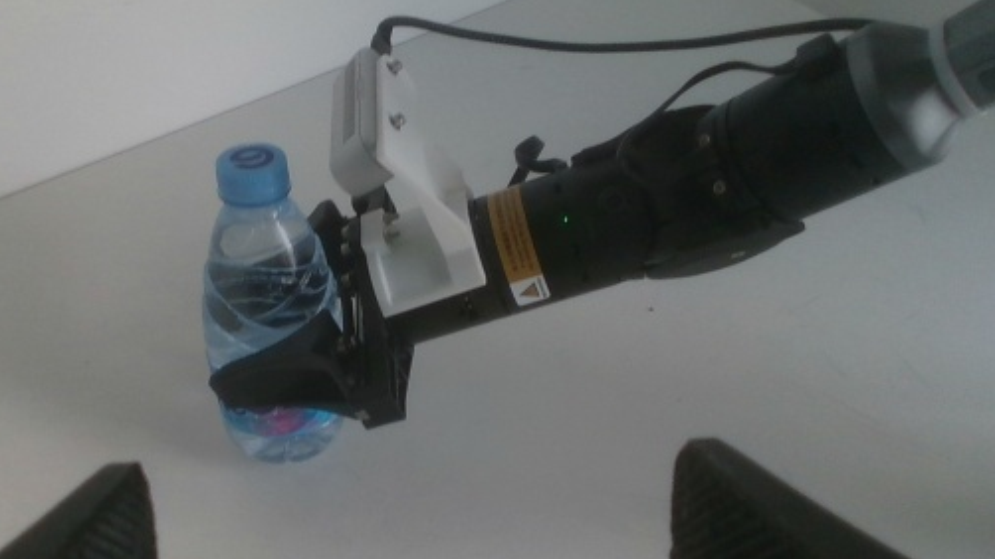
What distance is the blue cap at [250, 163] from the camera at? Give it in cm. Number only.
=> 39.2
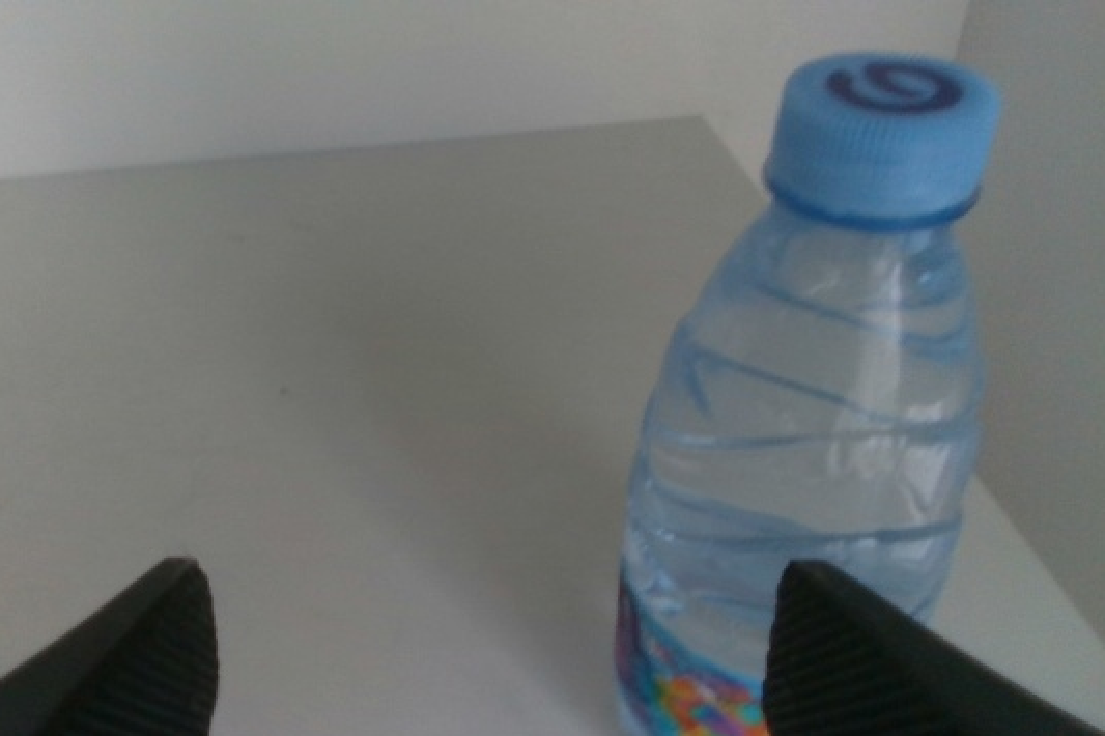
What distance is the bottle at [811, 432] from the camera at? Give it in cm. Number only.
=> 16.4
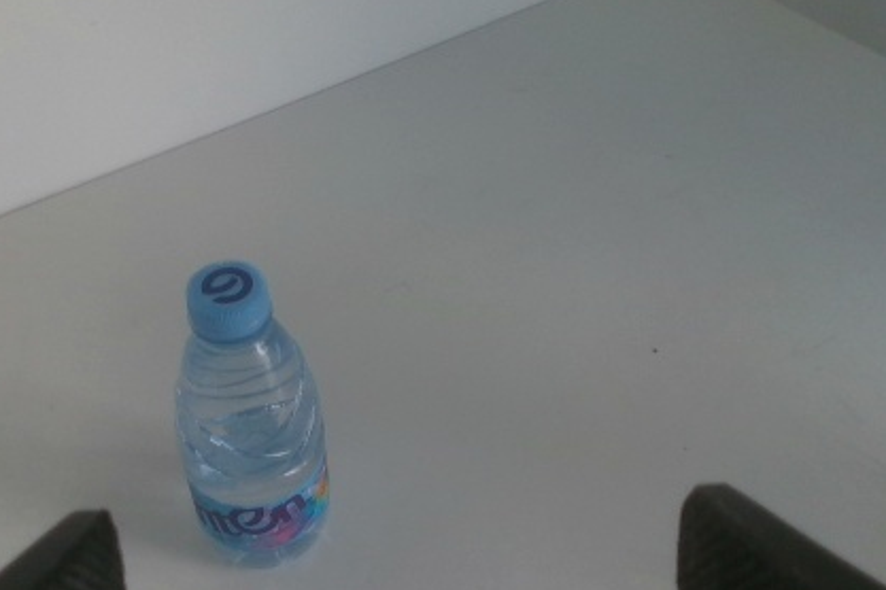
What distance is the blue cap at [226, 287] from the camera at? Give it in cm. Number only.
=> 37.5
